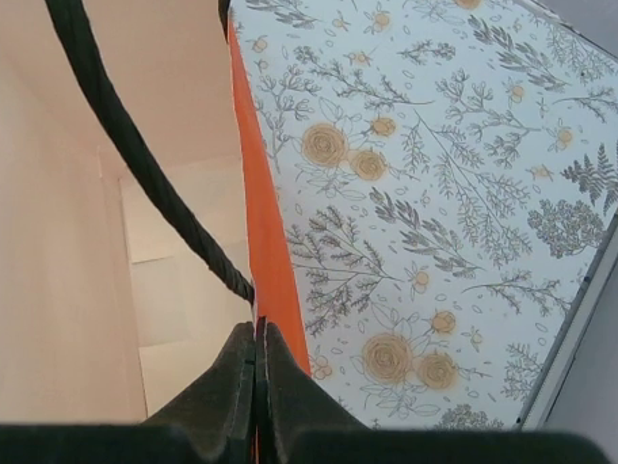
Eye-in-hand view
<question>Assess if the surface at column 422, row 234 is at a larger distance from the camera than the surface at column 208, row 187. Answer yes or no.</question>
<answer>Yes</answer>
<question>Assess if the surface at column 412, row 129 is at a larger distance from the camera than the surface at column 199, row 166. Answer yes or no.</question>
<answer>Yes</answer>
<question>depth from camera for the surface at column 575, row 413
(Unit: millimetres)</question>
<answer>435mm</answer>
